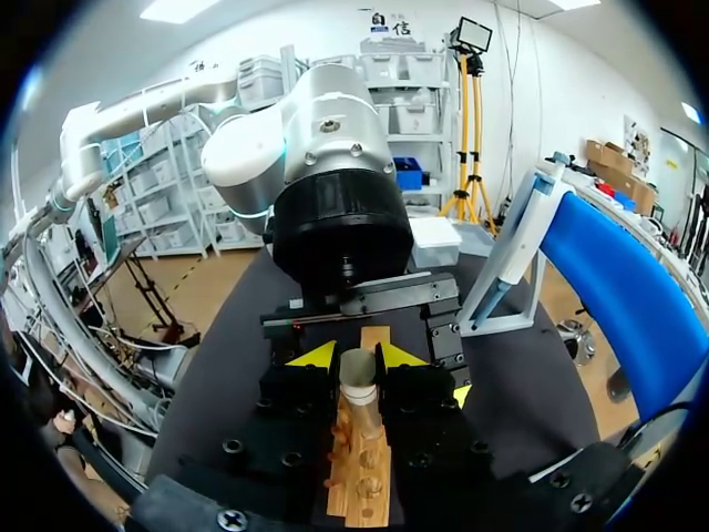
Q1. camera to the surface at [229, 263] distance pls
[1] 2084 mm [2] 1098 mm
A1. [1]

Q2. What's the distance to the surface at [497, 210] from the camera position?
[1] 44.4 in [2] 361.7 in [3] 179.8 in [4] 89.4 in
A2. [4]

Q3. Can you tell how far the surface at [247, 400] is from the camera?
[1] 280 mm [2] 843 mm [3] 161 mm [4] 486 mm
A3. [1]

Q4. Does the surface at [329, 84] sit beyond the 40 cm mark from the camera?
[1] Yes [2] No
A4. [2]

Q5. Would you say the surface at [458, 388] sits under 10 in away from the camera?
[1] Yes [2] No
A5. [1]

